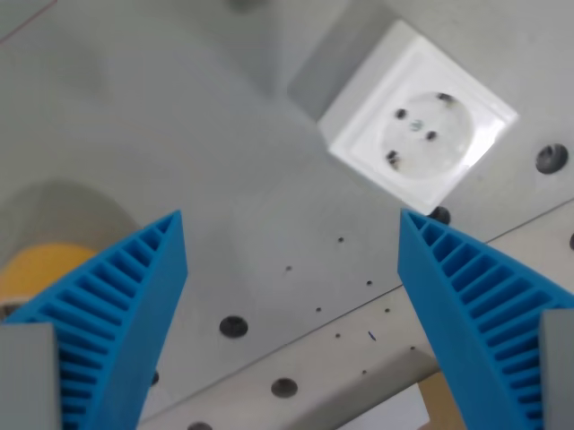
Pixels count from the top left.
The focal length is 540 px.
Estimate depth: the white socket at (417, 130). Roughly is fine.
0.26 meters.
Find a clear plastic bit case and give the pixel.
No clear plastic bit case in view, so I can't say.
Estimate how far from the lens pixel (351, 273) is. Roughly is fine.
0.33 meters.
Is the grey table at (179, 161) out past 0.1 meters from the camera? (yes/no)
Yes.
